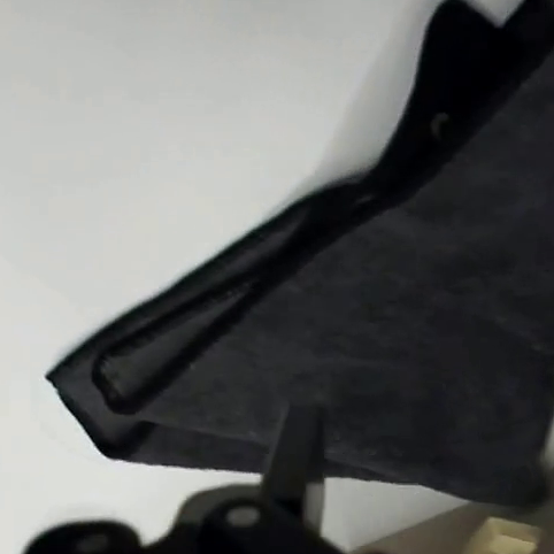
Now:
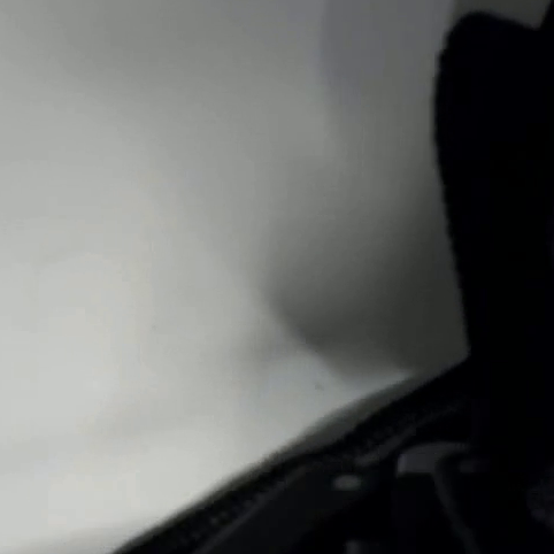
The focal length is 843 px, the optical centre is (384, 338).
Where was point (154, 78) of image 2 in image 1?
[253, 37]
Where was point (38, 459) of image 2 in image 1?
[170, 213]
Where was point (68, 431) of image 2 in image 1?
[186, 201]
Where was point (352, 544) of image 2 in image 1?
on the gripper
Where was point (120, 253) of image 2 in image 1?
[224, 117]
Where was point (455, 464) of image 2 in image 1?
on the gripper
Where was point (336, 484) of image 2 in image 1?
on the gripper
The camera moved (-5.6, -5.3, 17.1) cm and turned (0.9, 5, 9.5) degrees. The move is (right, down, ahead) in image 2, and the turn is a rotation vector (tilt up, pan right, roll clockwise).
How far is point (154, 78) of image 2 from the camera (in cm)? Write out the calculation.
In image 1: (253, 37)
Lens distortion: small
With the camera's turn undone = (253, 37) rotated by (-0.9, -5, -9.5) degrees = (130, 78)
Shift in x = 130 − 154 = -24 px
Pixels from centre = 130 − 384 = -254 px
Depth = (focal length × move right − pixels from centre × move ahead) / shift = (843 × (-5.6) − (-254) × 17.1) / (-24) = (-4720.8 − (-4343.4)) / (-24) = -377.4 / (-24) = 15.7 cm
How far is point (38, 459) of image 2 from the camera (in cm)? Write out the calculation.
In image 1: (170, 213)
Lens distortion: small
With the camera's turn undone = (170, 213) rotated by (-0.9, -5, -9.5) degrees = (73, 267)
Shift in y = 267 − 459 = -192 px
Pixels from centre = 267 − 338 = -71 px
Depth = (focal length × move down − pixels from centre × move ahead) / shift = (843 × (-5.3) − (-71) × 17.1) / (-192) = (-4467.9 − (-1214.1)) / (-192) = -3253.8 / (-192) = 16.9 cm
